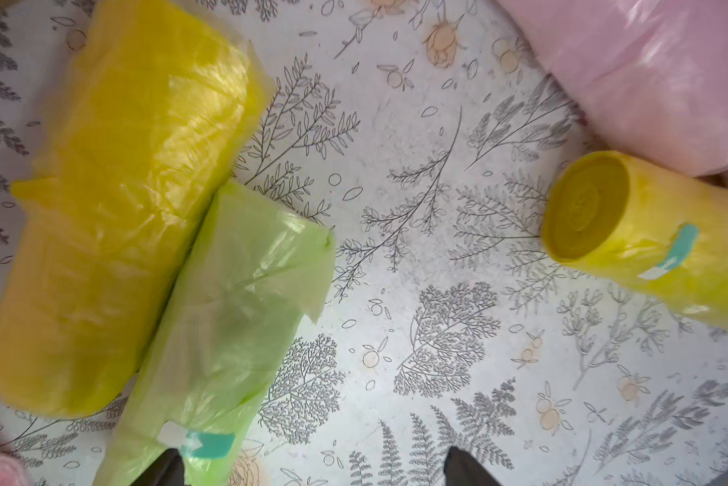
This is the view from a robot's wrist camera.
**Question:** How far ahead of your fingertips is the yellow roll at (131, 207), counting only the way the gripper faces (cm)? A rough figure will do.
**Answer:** 5cm.

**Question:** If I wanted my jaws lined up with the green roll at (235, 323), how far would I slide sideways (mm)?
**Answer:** Left 32mm.

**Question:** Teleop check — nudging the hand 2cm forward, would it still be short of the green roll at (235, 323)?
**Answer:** Yes.

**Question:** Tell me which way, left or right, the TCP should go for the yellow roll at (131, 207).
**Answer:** Left.

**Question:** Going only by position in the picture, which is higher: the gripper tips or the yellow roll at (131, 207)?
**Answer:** The yellow roll at (131, 207).

